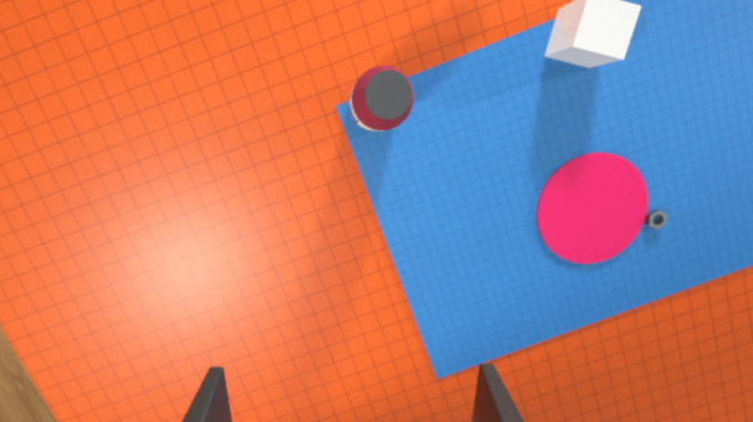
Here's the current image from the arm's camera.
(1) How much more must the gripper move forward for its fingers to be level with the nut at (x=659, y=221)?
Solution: 32.2 centimeters.
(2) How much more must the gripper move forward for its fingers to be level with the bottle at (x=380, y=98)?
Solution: 22.4 centimeters.
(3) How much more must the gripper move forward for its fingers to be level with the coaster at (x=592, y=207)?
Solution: 32.2 centimeters.
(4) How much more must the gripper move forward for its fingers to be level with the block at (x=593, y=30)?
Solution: 30.3 centimeters.
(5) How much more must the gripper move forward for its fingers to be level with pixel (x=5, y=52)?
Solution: 34.0 centimeters.
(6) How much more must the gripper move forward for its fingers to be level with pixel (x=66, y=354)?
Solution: 28.4 centimeters.
